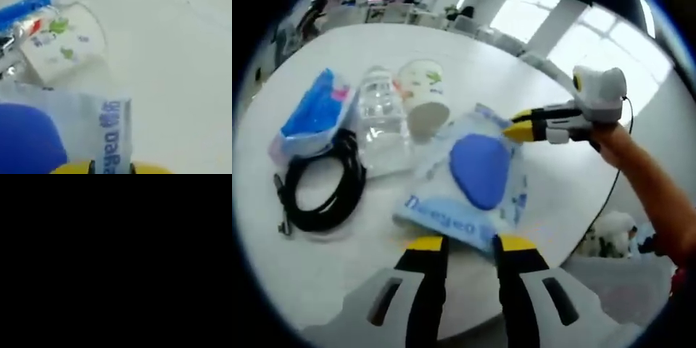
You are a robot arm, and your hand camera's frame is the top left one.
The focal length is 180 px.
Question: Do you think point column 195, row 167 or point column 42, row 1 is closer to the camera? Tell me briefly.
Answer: Point column 195, row 167, it seems.

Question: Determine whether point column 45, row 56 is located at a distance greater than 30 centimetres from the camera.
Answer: no

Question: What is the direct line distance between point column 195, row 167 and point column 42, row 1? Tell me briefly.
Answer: Estimated: 32.9 centimetres.

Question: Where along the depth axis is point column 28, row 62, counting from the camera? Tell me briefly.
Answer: Looks like 15.5 centimetres.

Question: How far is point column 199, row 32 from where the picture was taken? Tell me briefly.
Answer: It's roughly 27.3 centimetres from the lens.

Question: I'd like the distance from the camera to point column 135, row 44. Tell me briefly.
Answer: The depth is 24.0 centimetres.

